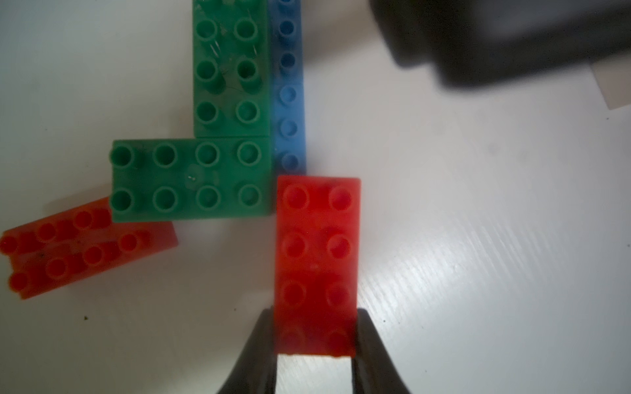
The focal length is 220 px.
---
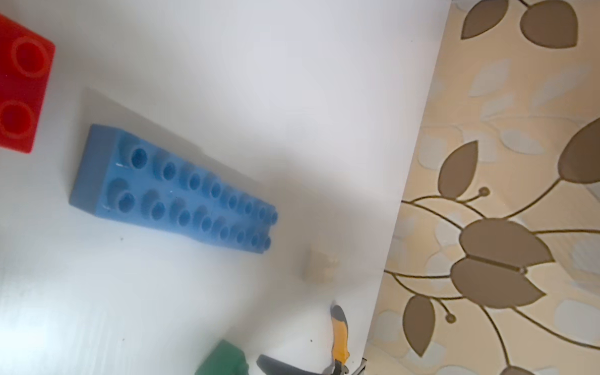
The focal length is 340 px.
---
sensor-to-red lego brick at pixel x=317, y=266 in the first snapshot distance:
8.3 cm.
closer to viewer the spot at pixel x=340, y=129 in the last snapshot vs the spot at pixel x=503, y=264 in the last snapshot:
The spot at pixel x=340, y=129 in the last snapshot.
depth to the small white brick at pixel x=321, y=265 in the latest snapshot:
33.8 cm.
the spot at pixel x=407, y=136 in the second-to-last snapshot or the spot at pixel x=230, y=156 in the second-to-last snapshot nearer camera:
The spot at pixel x=230, y=156 in the second-to-last snapshot.
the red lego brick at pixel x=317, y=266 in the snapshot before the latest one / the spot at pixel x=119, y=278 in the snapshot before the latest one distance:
11.7 cm.
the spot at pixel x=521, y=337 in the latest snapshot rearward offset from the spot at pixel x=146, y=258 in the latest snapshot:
48.9 cm.
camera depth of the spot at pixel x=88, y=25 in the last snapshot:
11.5 cm.
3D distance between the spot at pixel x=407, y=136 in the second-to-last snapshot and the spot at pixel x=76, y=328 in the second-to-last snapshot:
21.3 cm.
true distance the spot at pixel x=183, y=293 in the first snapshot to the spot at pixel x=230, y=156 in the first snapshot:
8.4 cm.
